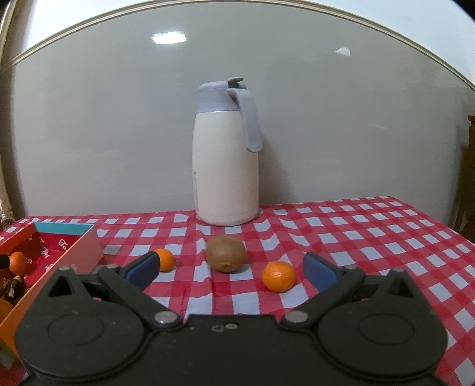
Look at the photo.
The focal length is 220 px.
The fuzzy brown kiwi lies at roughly 262mm from the camera.
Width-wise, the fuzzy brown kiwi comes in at 52mm.
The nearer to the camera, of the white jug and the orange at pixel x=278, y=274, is the orange.
